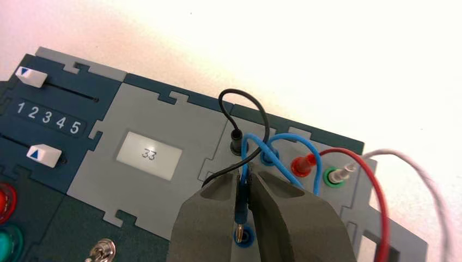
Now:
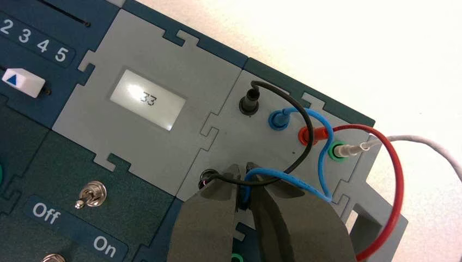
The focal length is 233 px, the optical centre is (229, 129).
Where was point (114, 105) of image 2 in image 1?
[120, 164]
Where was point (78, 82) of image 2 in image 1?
[88, 149]
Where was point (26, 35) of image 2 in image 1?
[48, 116]
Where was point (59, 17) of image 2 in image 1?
[74, 97]
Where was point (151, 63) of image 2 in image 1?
[150, 122]
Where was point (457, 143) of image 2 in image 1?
out of view
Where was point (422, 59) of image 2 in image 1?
[408, 79]
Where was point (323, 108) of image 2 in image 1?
[311, 138]
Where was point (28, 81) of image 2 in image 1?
[47, 154]
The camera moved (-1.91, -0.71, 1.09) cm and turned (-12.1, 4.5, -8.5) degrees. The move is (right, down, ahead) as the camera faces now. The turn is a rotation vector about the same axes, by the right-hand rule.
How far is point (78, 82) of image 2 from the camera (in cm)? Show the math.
Match in image 1: (88, 149)
Lens distortion: small
Without the rotation = (88, 149) rotated by (12.1, -4.5, 8.5) degrees = (62, 75)
Parallax in x = 62 - 78 = -16 px
Pixels from centre = 62 - 229 = -167 px
Depth = (focal length * move right - pixels from centre * move ahead) / parallax = (233 * (-1.91) - (-167) * 1.09) / (-16) = (-445.03 - (-182.03)) / (-16) = -263 / (-16) = 16.4 cm
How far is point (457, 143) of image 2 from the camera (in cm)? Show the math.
Match in image 1: out of view, so can't triangulate
Depth by eye ≈ 25.1 cm
